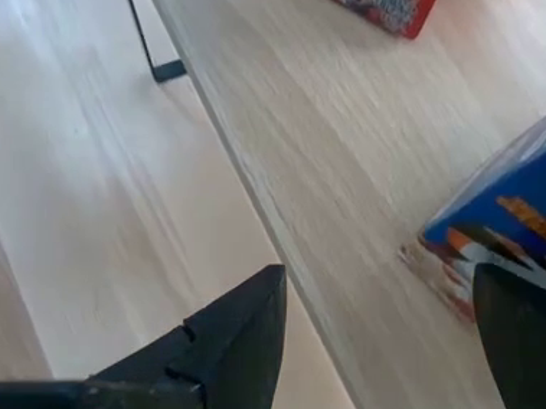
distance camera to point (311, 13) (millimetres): 167
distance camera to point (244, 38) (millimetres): 163
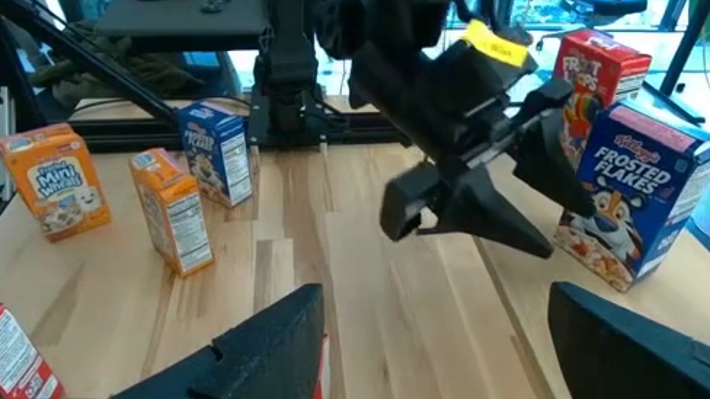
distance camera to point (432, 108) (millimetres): 332
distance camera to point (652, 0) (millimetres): 3558
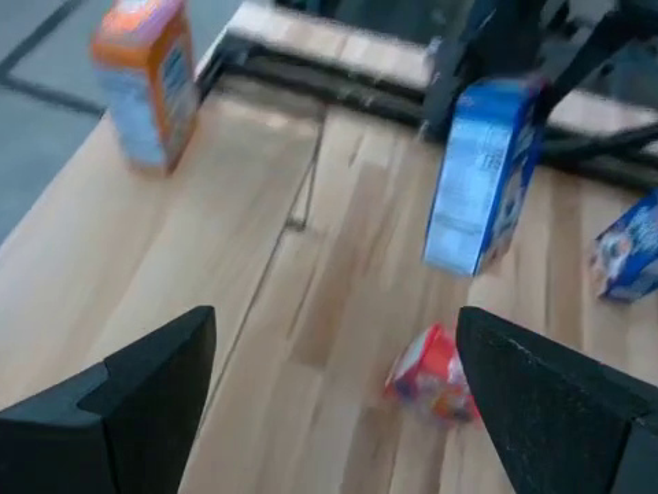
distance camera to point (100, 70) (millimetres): 288
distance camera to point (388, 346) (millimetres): 479
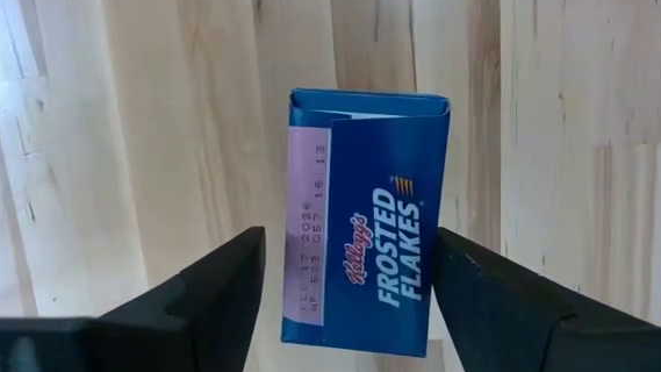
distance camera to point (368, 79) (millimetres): 209
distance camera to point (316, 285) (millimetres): 102
